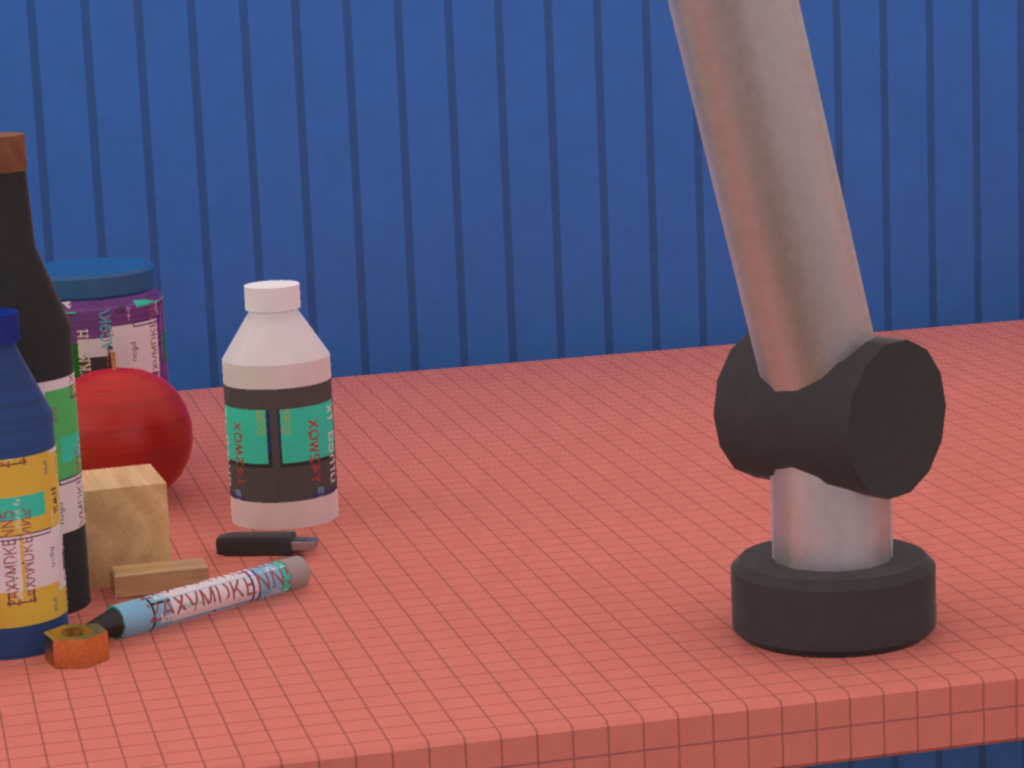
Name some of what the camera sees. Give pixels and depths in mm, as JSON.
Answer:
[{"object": "USB stick", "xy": [263, 543], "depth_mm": 1383}, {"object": "nut", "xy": [76, 646], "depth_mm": 1196}]

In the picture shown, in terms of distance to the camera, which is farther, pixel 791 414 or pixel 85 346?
pixel 85 346

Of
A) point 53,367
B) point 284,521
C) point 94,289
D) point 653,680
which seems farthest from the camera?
point 94,289

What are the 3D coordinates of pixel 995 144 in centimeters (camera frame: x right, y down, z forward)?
(37.3, -18.5, 205.7)

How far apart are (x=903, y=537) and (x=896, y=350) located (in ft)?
0.78

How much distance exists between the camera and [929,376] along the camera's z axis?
3.850ft

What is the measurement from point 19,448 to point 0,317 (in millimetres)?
60

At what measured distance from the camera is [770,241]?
112.9 centimetres

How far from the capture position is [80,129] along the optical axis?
1891mm

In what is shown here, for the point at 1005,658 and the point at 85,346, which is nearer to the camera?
the point at 1005,658

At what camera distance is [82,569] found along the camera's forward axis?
4.257 feet

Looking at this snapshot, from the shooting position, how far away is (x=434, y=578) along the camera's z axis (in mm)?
1328

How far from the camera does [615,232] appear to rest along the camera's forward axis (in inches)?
78.62

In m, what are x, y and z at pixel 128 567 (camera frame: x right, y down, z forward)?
(-0.190, 0.091, 1.324)

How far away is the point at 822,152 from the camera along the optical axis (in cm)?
112.3

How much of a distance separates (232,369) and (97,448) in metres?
0.10

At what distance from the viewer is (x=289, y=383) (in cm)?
143.0

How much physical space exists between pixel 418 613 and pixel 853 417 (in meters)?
0.25
